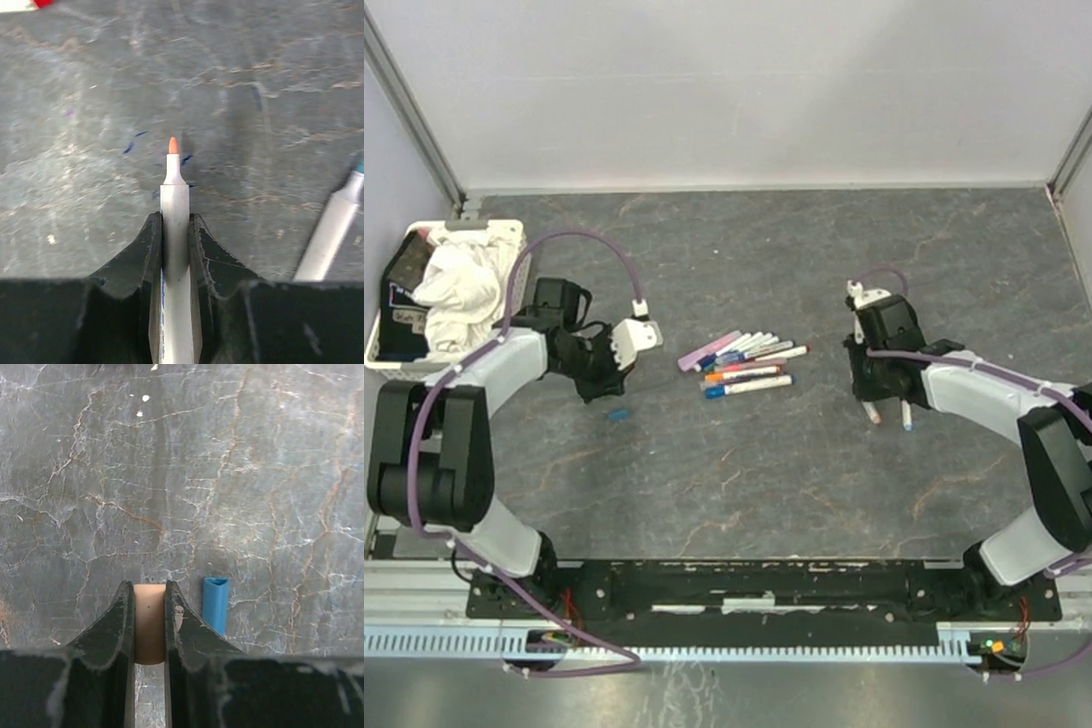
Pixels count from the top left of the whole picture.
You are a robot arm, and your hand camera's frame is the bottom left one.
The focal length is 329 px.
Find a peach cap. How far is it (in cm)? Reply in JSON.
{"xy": [150, 618], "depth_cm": 11.7}
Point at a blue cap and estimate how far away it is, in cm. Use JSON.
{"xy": [214, 603], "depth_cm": 16.5}
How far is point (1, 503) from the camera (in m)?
0.165
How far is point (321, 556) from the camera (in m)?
0.164
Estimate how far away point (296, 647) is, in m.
0.178
